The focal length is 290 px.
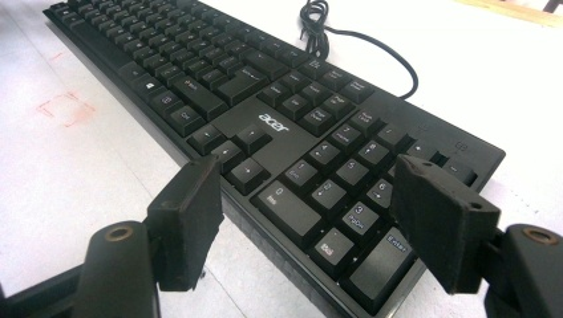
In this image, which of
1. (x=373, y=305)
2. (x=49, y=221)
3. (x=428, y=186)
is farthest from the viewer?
(x=49, y=221)

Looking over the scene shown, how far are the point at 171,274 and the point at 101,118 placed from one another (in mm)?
191

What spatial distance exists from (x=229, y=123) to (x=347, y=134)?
0.074 metres

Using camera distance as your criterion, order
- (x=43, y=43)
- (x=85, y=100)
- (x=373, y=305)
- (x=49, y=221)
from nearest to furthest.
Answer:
1. (x=373, y=305)
2. (x=49, y=221)
3. (x=85, y=100)
4. (x=43, y=43)

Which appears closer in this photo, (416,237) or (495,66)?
(416,237)

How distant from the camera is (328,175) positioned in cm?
15.6

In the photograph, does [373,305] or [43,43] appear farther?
[43,43]

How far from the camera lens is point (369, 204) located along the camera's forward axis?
0.141 m

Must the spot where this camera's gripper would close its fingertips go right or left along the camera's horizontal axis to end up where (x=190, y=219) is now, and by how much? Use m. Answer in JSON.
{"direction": "left", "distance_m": 0.031}

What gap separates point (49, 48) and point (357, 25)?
0.316 m

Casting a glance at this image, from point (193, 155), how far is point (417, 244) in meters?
0.128

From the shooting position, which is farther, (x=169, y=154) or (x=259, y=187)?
(x=169, y=154)

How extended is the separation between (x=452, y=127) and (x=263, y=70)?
132 millimetres

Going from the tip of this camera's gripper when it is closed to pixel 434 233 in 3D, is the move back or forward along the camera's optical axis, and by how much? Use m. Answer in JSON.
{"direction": "back", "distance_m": 0.035}

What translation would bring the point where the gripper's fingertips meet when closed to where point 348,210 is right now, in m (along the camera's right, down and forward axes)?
(0.024, 0.018, 0.027)

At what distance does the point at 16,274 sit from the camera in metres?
0.141

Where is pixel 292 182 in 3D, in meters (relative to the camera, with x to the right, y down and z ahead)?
(0.006, 0.012, 0.150)

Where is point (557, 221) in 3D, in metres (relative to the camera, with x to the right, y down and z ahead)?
(0.150, 0.035, 0.156)

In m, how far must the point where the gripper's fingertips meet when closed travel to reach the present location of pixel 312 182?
0.040

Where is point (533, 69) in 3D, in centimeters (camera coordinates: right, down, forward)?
(22.3, -7.9, 25.3)

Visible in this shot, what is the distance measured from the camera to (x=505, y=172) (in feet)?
0.585

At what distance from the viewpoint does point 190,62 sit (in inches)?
8.87

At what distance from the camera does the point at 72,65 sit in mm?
265

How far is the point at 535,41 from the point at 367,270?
1.046 feet

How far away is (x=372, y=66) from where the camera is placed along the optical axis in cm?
25.5

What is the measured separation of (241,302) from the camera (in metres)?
0.130

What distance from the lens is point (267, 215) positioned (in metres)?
0.141
